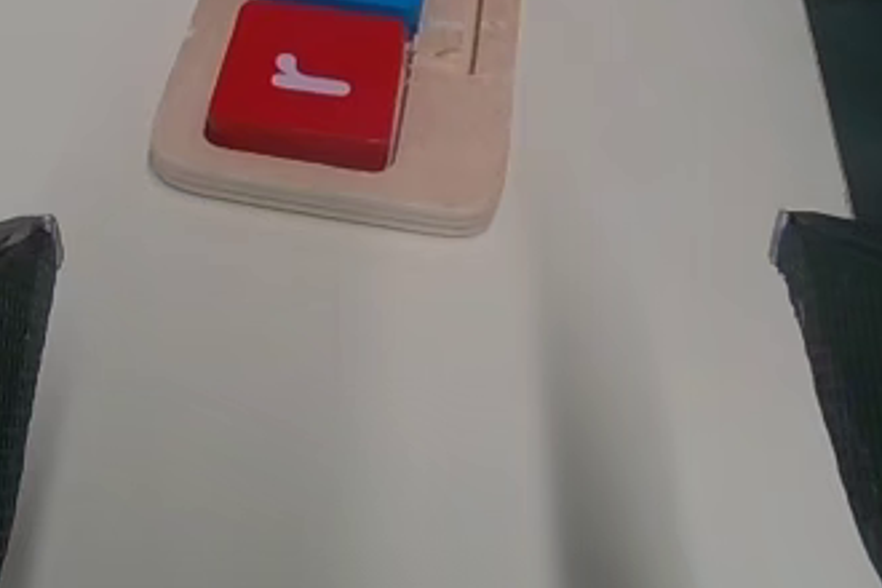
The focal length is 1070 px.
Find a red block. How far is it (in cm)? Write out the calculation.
Position in the image: (314, 76)
Endpoints: (223, 69), (403, 98)
Apparent size = √((403 − 223)² + (98 − 69)²) = 182 px
Actual size ≈ 3.2 cm
Distance from the camera = focal length × actual size / apparent size = 1070 × 3.2 / 182 = 18.8 cm
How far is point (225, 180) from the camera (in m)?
0.179
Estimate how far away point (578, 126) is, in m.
0.196
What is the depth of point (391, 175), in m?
0.181
